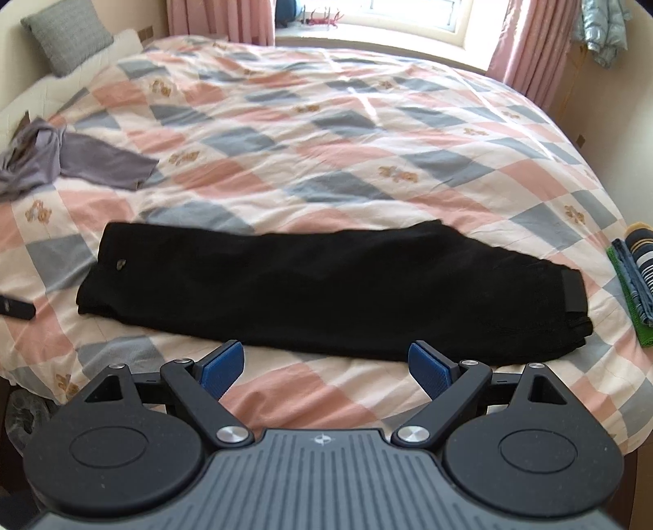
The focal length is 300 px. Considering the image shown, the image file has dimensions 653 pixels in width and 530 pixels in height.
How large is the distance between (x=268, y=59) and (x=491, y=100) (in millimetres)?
874

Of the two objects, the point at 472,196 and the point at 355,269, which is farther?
the point at 472,196

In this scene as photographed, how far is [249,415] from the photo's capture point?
0.320 meters

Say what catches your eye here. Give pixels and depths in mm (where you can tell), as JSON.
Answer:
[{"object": "bright window", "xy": [408, 16]}, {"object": "grey cushion", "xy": [67, 34]}, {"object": "wide bed", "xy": [408, 135], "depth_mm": 684}, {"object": "black trousers", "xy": [326, 281], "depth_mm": 410}, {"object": "cream wall", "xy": [12, 12]}]

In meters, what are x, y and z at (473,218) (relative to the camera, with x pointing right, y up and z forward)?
(0.286, 0.116, 0.534)

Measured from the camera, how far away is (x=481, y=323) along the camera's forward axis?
0.387m

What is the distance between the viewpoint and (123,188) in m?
0.515

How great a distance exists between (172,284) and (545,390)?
1.409ft

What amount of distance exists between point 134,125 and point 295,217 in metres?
0.551

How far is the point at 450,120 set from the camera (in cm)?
75.0

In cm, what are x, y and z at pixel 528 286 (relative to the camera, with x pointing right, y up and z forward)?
(32.4, -1.3, 40.9)

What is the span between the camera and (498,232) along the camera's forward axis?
51.0 cm

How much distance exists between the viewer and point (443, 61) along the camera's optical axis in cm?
147.1

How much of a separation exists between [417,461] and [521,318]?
437 mm

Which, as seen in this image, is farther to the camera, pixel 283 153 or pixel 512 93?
pixel 512 93

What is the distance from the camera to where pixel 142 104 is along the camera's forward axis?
63.0cm

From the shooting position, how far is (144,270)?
39.7cm

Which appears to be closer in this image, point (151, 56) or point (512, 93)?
point (151, 56)
